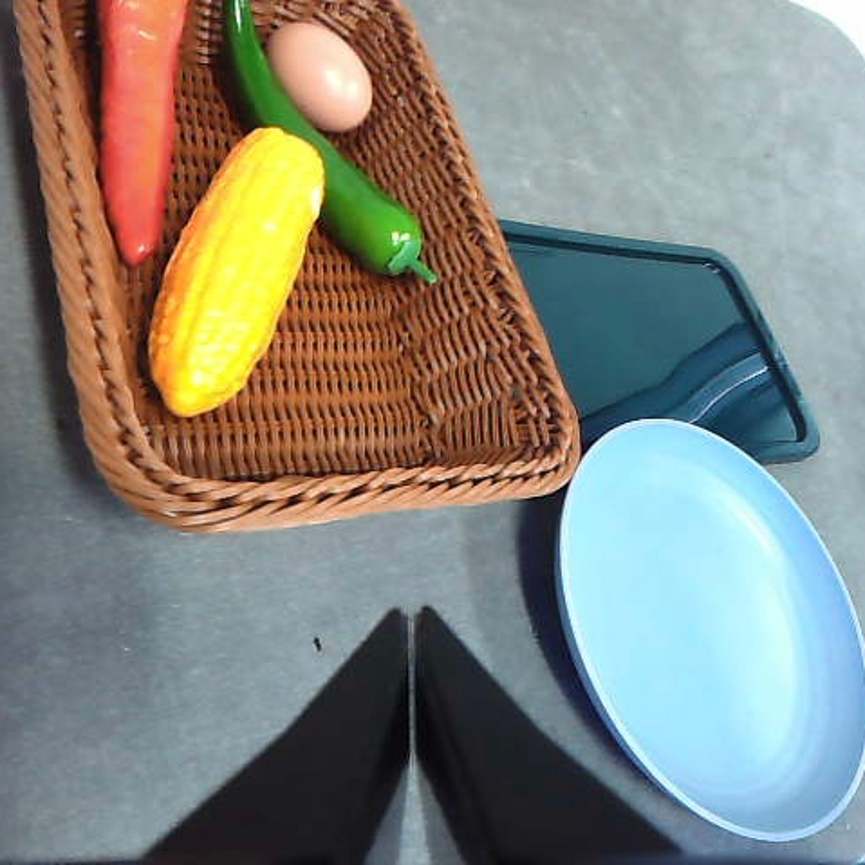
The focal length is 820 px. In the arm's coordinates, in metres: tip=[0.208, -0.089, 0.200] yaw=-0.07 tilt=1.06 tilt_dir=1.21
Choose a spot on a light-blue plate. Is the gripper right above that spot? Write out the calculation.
Light-blue plate: pixel (716, 622)
Spot straight below the gripper: (150, 843)
Error right in the picture ≈ 0.268 m
Error up in the picture ≈ 0.122 m
Picture right, in the arm's axes = (cos(yaw), sin(yaw)) = (cos(-0.07), sin(-0.07)) = (0.998, -0.070)
Picture up, in the arm's axes = (-sin(yaw), cos(yaw)) = (0.070, 0.998)
Move = error right × picture right + error up × picture up = 0.268 × (0.998, -0.070) + 0.122 × (0.070, 0.998) = (0.276, 0.103) m
Goal = tip + move = (0.208, -0.089) + (0.276, 0.103) = (0.484, 0.014) m
Distance to move = √(0.276² + 0.103²) = 0.295 m
Lined up (within 0.02 m)? 0.295 ≥ 0.02, so no
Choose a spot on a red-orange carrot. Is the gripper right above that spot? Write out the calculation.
Red-orange carrot: pixel (141, 107)
Spot straight below the gripper: (150, 843)
Error right in the picture ≈ -0.064 m
Error up in the picture ≈ 0.253 m
Picture right, in the arm's axes = (cos(yaw), sin(yaw)) = (cos(-0.07), sin(-0.07)) = (0.998, -0.070)
Picture up, in the arm's axes = (-sin(yaw), cos(yaw)) = (0.070, 0.998)
Move = error right × picture right + error up × picture up = -0.064 × (0.998, -0.070) + 0.253 × (0.070, 0.998) = (-0.046, 0.257) m
Goal = tip + move = (0.208, -0.089) + (-0.046, 0.257) = (0.162, 0.168) m
Distance to move = √((-0.046)² + 0.257²) = 0.261 m
Lined up (within 0.02 m)? 0.261 ≥ 0.02, so no
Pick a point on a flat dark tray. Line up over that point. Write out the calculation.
Flat dark tray: pixel (652, 344)
Spot straight below the gripper: (150, 843)
Error right in the picture ≈ 0.252 m
Error up in the picture ≈ 0.296 m
Picture right, in the arm's axes = (cos(yaw), sin(yaw)) = (cos(-0.07), sin(-0.07)) = (0.998, -0.070)
Picture up, in the arm's axes = (-sin(yaw), cos(yaw)) = (0.070, 0.998)
Move = error right × picture right + error up × picture up = 0.252 × (0.998, -0.070) + 0.296 × (0.070, 0.998) = (0.272, 0.278) m
Goal = tip + move = (0.208, -0.089) + (0.272, 0.278) = (0.480, 0.189) m
Distance to move = √(0.272² + 0.278²) = 0.389 m
Lined up before moving (within 0.02 m)? 0.389 ≥ 0.02, so no
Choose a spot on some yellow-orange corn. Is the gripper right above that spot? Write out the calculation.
Yellow-orange corn: pixel (233, 269)
Spot straight below the gripper: (150, 843)
Error right in the picture ≈ -0.018 m (measured in the arm's xy plane; from this camera angle, the point appears right of the landing spot)
Error up in the picture ≈ 0.180 m
Picture right, in the arm's axes = (cos(yaw), sin(yaw)) = (cos(-0.07), sin(-0.07)) = (0.998, -0.070)
Picture up, in the arm's axes = (-sin(yaw), cos(yaw)) = (0.070, 0.998)
Move = error right × picture right + error up × picture up = -0.018 × (0.998, -0.070) + 0.180 × (0.070, 0.998) = (-0.005, 0.181) m
Goal = tip + move = (0.208, -0.089) + (-0.005, 0.181) = (0.203, 0.092) m
Distance to move = √((-0.005)² + 0.181²) = 0.181 m
Lined up (within 0.02 m)? 0.181 ≥ 0.02, so no
